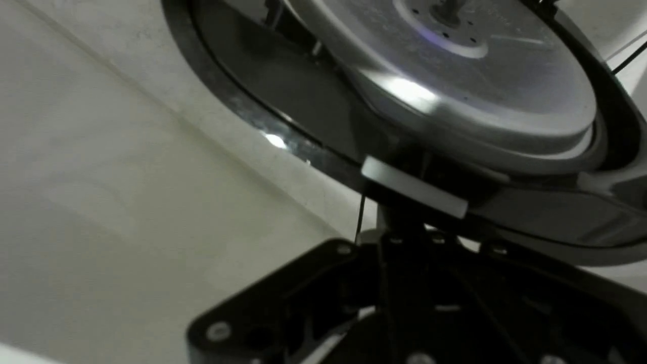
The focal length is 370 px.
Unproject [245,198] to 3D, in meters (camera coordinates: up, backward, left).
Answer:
(-0.027, -0.661, 0.144)

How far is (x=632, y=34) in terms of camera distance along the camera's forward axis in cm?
46.5

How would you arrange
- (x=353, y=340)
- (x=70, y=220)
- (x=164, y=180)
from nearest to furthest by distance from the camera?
1. (x=353, y=340)
2. (x=70, y=220)
3. (x=164, y=180)

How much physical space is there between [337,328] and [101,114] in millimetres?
543

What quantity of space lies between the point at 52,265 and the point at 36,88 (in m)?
0.239

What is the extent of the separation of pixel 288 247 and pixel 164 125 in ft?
0.975

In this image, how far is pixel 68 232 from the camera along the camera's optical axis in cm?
42.2

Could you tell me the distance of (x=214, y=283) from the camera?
525 millimetres

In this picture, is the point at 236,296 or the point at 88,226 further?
the point at 88,226

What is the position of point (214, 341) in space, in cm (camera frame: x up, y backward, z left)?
(-3.5, -8.2, 2.5)

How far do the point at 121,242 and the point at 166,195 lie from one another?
0.329 ft

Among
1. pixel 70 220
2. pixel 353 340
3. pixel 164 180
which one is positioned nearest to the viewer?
pixel 353 340

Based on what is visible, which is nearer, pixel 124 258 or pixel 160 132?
pixel 124 258

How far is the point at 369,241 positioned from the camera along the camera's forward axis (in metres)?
0.135

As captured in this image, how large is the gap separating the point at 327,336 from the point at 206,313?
0.041 metres

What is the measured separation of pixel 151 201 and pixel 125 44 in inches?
10.33

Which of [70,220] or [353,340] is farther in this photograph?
[70,220]

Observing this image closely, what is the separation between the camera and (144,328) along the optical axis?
0.424 m

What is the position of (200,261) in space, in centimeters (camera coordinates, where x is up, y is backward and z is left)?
(-11.1, -52.7, 17.8)

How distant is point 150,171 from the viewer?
541 millimetres

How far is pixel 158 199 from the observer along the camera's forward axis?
0.529 m

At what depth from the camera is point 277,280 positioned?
10.4 centimetres

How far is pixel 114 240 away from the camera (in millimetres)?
454
